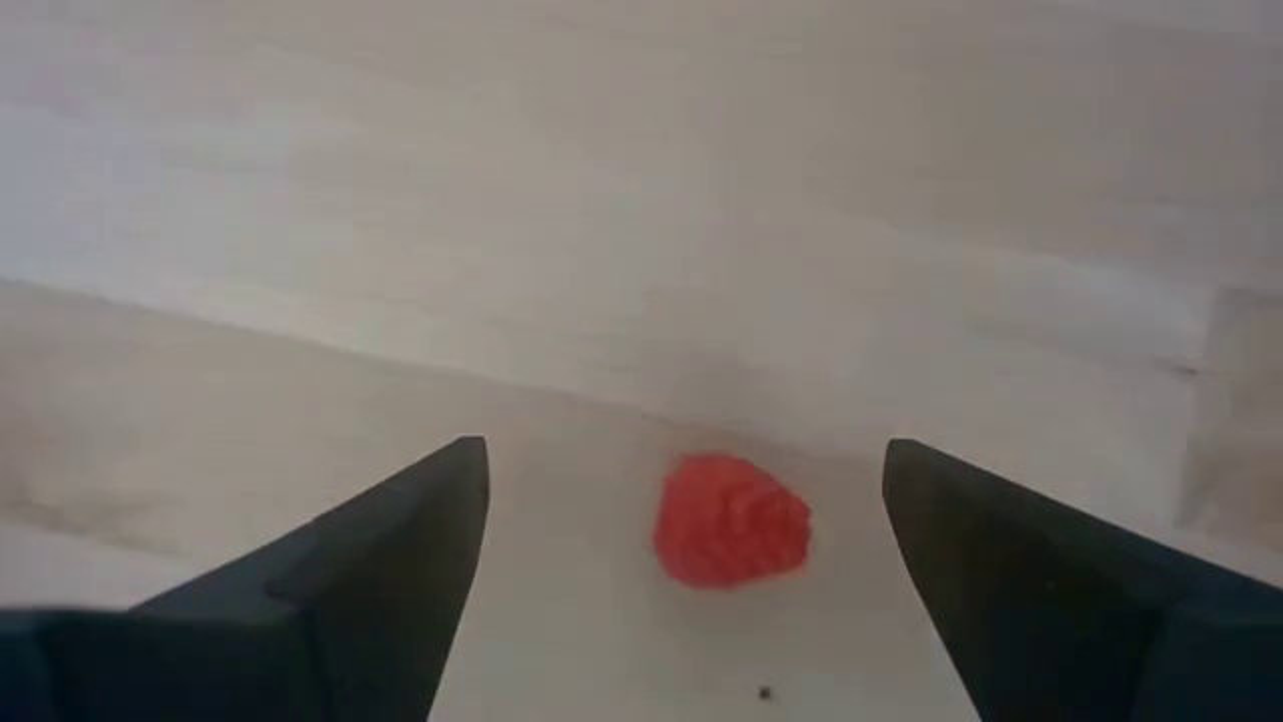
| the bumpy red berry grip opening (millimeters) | 31 |
